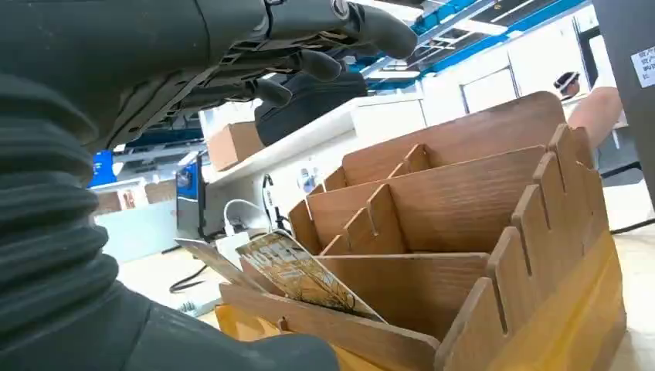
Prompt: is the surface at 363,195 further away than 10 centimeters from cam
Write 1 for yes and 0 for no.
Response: 1

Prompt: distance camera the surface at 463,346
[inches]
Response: 3.7 inches

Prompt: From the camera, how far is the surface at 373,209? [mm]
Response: 215 millimeters

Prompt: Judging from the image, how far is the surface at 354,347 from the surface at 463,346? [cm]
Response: 4.7 centimeters

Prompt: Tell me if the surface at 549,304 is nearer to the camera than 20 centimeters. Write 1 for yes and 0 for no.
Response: 1

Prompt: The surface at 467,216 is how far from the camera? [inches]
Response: 7.5 inches

